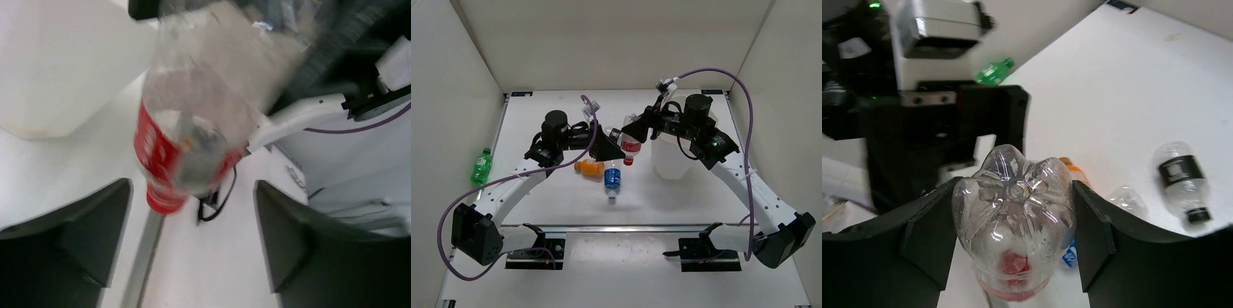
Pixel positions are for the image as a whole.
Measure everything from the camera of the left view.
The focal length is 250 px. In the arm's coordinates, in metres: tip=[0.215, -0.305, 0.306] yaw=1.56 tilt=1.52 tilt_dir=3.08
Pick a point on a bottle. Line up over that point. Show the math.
Bottle: at (186, 147)
Where the gripper would land: (44, 263)
Gap right in the picture ≈ -0.010 m (measured parallel to the ground, though from here the point appears right of the landing spot)
Gap up in the picture ≈ 0.019 m
Picture right, in the arm's axes = (cos(yaw), sin(yaw)) = (cos(1.56), sin(1.56)) = (0.011, 1.000)
Picture up, in the arm's axes = (-sin(yaw), cos(yaw)) = (-1.000, 0.011)
Move = gap right · picture right + gap up · picture up = -0.010 · (0.011, 1.000) + 0.019 · (-1.000, 0.011) = (-0.019, -0.010) m
New position = tip + move = (0.215, -0.305) + (-0.019, -0.010) = (0.196, -0.315) m
Length of the move = √((-0.019)² + (-0.010)²) = 0.021 m
Lined up before the move (within 0.02 m)? 0.021 ≥ 0.02, so no
